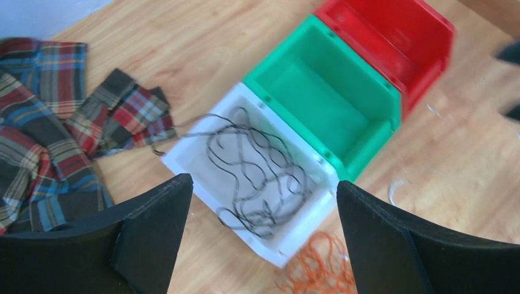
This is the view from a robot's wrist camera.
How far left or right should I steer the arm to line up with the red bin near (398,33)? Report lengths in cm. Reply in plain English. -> The left-right offset of the red bin with respect to the end effector is 18.9 cm right.
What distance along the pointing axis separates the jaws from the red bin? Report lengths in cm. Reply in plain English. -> Projected onto the approach axis, the distance from the fingertips to the red bin comes to 29.6 cm.
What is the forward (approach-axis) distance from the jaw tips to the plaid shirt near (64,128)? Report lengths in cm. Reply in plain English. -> The forward offset of the plaid shirt near (64,128) from the gripper's fingertips along the gripper's pointing direction is 14.2 cm.
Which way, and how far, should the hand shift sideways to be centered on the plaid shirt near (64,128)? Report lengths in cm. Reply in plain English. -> With respect to the gripper tips, the lateral displacement of the plaid shirt near (64,128) is 25.1 cm left.
